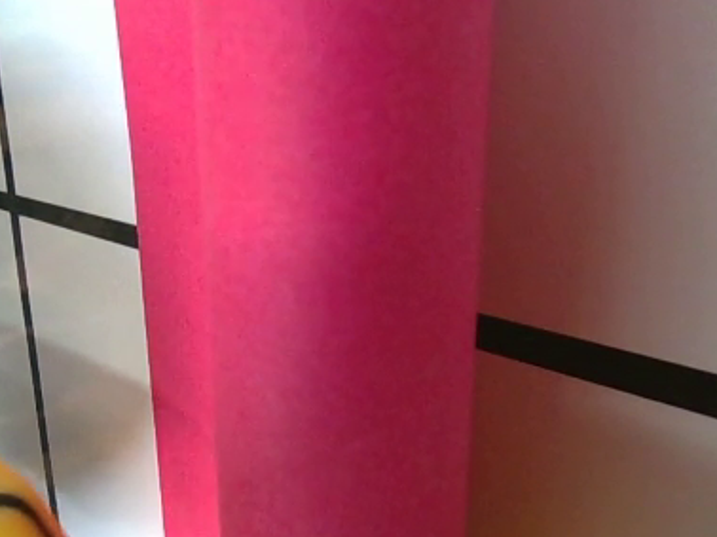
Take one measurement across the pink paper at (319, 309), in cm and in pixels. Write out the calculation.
Actual span: about 1.7 cm
Edges: (213, 309), (475, 309)
Apparent span = 475 - 213 = 262 px
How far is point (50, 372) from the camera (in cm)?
15.9
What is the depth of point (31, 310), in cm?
15.8
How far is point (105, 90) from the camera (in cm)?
11.9
